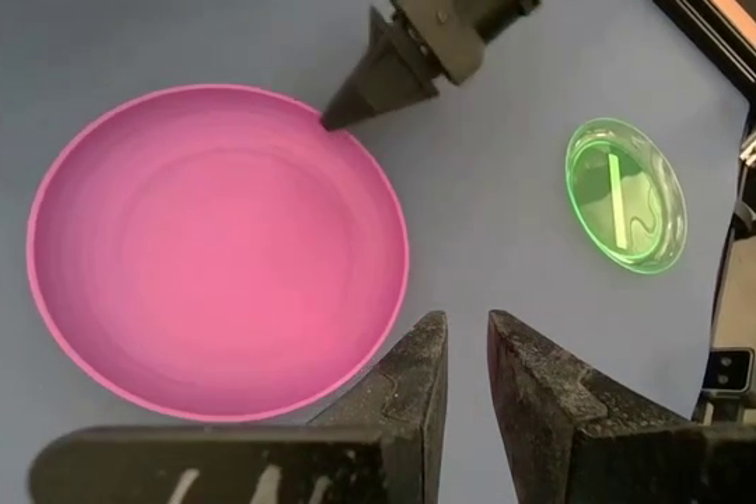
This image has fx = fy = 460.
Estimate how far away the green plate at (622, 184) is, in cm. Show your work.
Physical size ≈ 15.7 cm
Opposite edges: (589, 122), (663, 269)
Apparent size = √((663 - 589)² + (269 - 122)²) = 165 px
Distance from the camera = focal length · physical size / apparent size = 460 · 15.7 / 165 = 43.8 cm
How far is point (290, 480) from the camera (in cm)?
3.6
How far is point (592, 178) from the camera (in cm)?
41.7
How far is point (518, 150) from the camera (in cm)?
38.8
